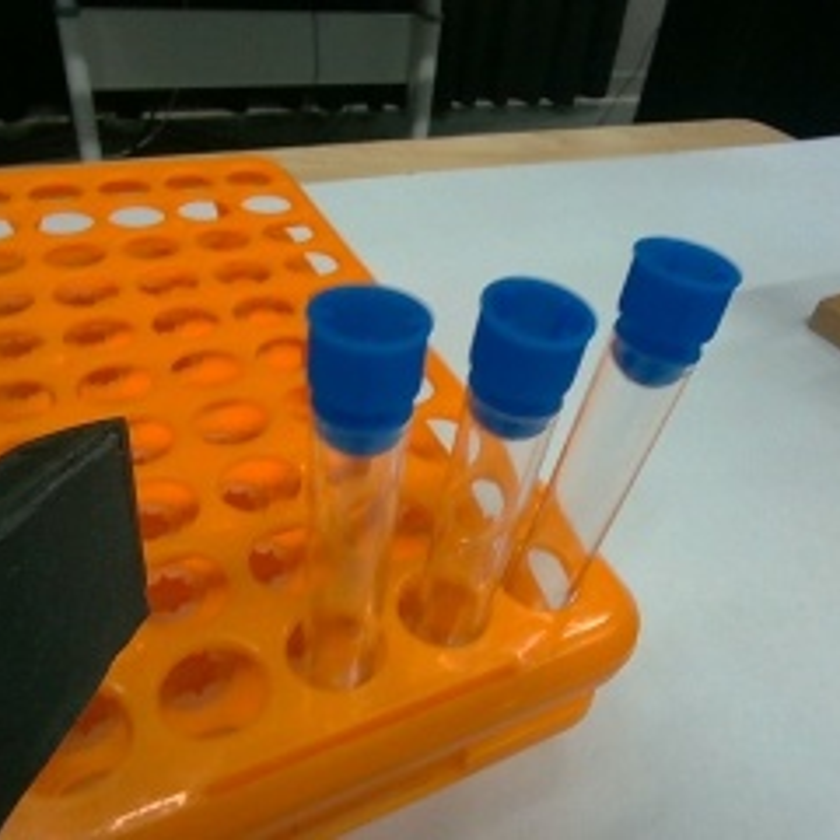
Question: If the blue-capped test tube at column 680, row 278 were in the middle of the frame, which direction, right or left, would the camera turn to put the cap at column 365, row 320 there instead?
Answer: left

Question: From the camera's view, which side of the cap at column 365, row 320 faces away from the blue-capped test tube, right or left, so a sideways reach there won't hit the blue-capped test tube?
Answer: left

